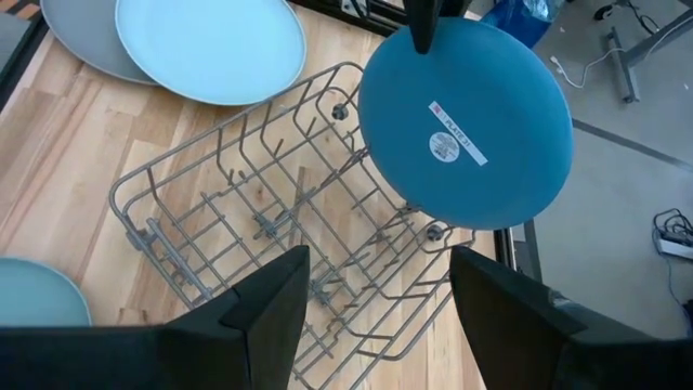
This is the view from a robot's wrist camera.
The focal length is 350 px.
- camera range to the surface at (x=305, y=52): 0.563 meters
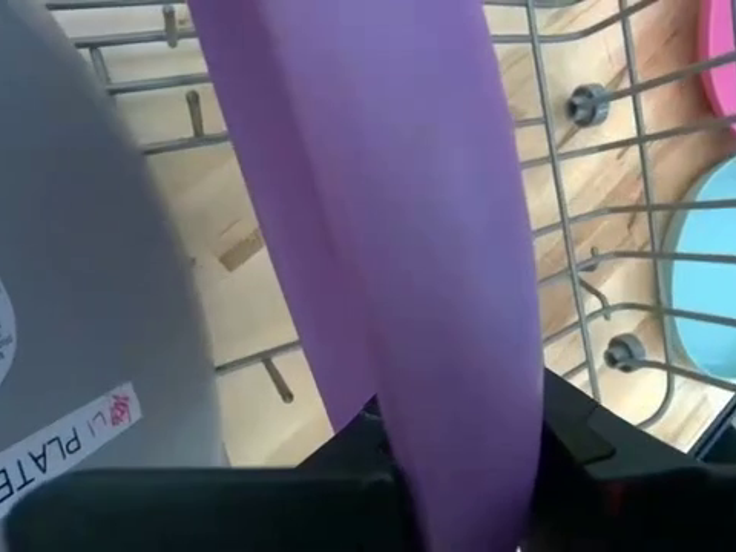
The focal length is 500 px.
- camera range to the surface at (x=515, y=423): 0.059 meters
